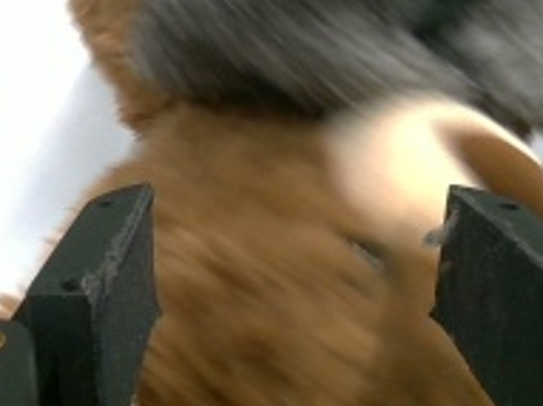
Seen from the camera, the spot at (268, 322) lies at a depth of 0.125 meters.
The range from the camera to the spot at (481, 262) is 0.085 meters.
Judging by eye, the spot at (78, 49) is 0.325 meters from the camera.
The spot at (371, 46) sits 0.143 meters from the camera.
The spot at (467, 1) appears at a camera distance of 0.151 meters.
The depth of the spot at (533, 350) is 0.074 meters.
The spot at (271, 225) sits 0.134 meters from the camera.
